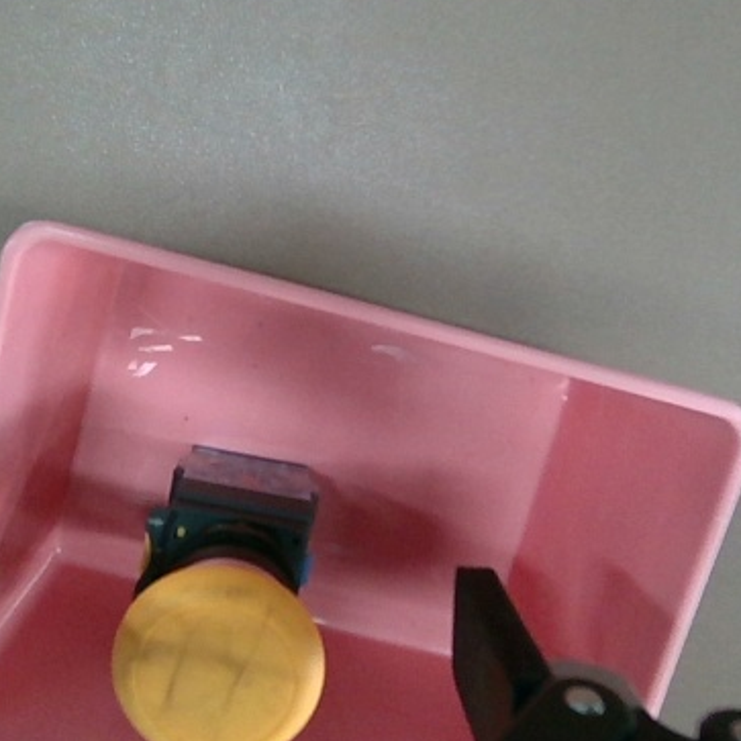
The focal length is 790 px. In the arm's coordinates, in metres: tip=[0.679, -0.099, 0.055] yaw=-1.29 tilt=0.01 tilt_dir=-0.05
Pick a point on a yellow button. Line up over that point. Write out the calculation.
Yellow button: at (219, 654)
Going straight down, the gripper lands at: (228, 586)
Error right in the picture ~ -0.001 m
Error up in the picture ~ 0.000 m
Picture right, in the arm's axes = (cos(yaw), sin(yaw)) = (cos(-1.29), sin(-1.29)) = (0.277, -0.961)
Picture up, in the arm's axes = (-sin(yaw), cos(yaw)) = (0.961, 0.277)
Move = error right * picture right + error up * picture up = -0.001 * (0.277, -0.961) + 0.000 * (0.961, 0.277) = (0.000, 0.001) m
New position = tip + move = (0.679, -0.099) + (0.000, 0.001) = (0.679, -0.098) m
Length of the move = sqrt(0.000**2 + 0.001**2) = 0.001 m
Lined up before the move (within 0.02 m)? 0.001 < 0.02, so yes
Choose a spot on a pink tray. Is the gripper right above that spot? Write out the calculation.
Pink tray: at (460, 448)
Going straight down, the gripper lands at: (228, 586)
Error right in the picture ~ 0.061 m
Error up in the picture ~ 0.013 m
Picture right, in the arm's axes = (cos(yaw), sin(yaw)) = (cos(-1.29), sin(-1.29)) = (0.277, -0.961)
Picture up, in the arm's axes = (-sin(yaw), cos(yaw)) = (0.961, 0.277)
Move = error right * picture right + error up * picture up = 0.061 * (0.277, -0.961) + 0.013 * (0.961, 0.277) = (0.029, -0.055) m
New position = tip + move = (0.679, -0.099) + (0.029, -0.055) = (0.708, -0.154) m
Length of the move = sqrt(0.029**2 + (-0.055)**2) = 0.062 m
Lined up (within 0.02 m)? 0.062 >= 0.02, so no
